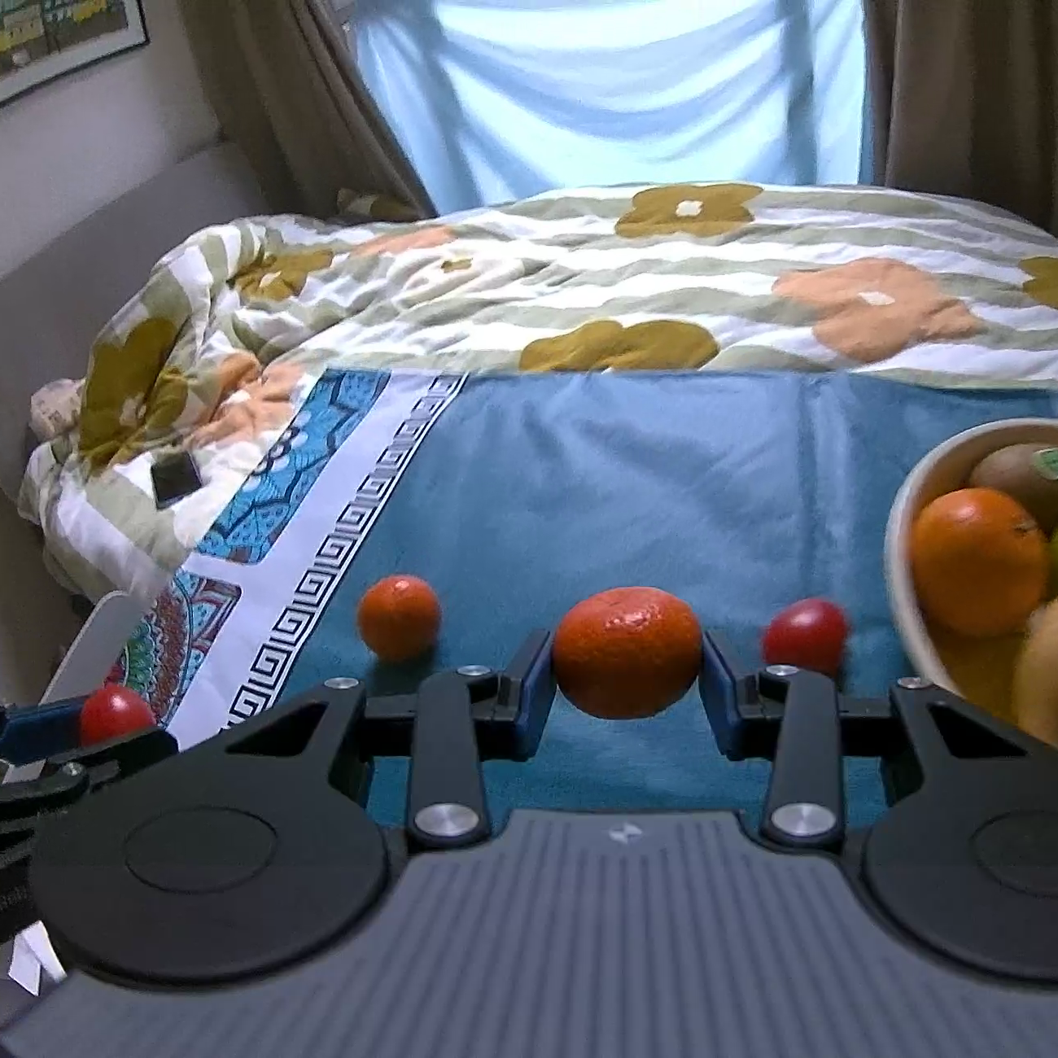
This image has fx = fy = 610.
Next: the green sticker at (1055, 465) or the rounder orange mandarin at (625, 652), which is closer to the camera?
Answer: rounder orange mandarin
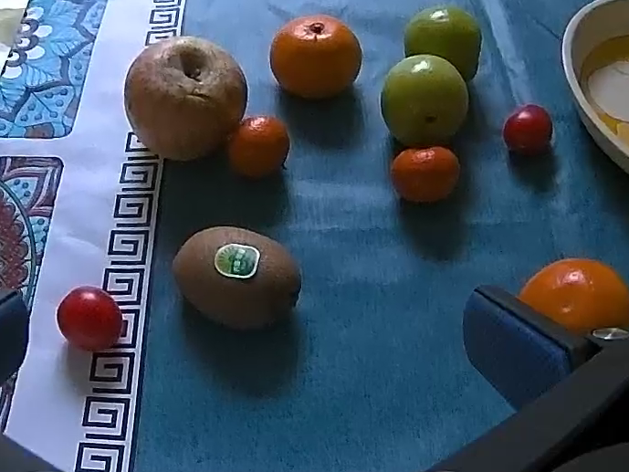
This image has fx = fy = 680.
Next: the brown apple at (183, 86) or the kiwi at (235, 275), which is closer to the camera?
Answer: kiwi
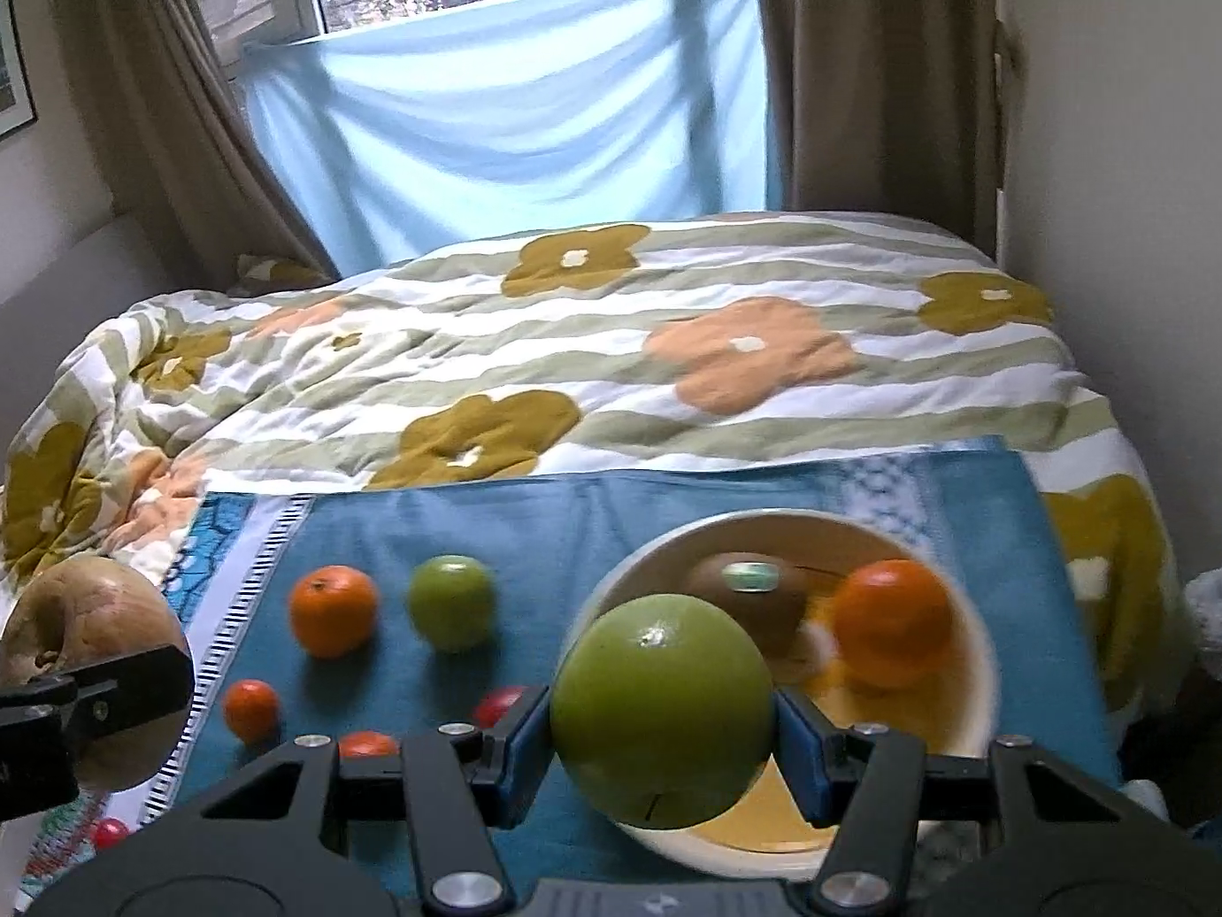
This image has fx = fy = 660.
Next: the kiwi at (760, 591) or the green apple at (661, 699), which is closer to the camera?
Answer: green apple
